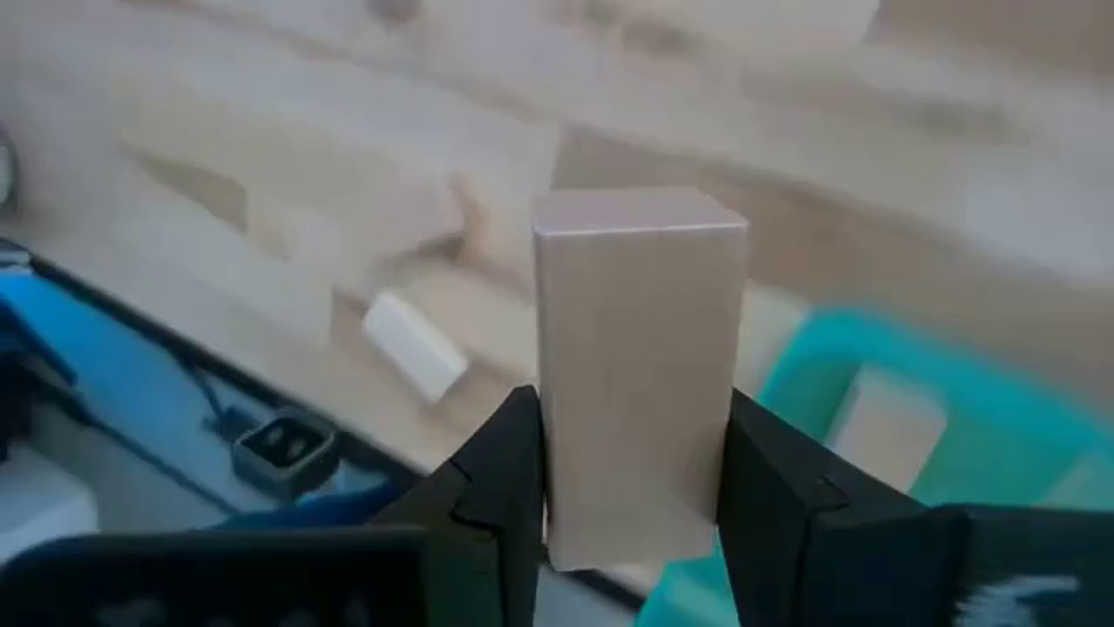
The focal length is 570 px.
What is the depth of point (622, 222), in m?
0.083
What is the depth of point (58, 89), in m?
0.378
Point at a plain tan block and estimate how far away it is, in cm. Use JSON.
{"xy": [639, 249], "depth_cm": 8.0}
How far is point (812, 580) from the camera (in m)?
0.062
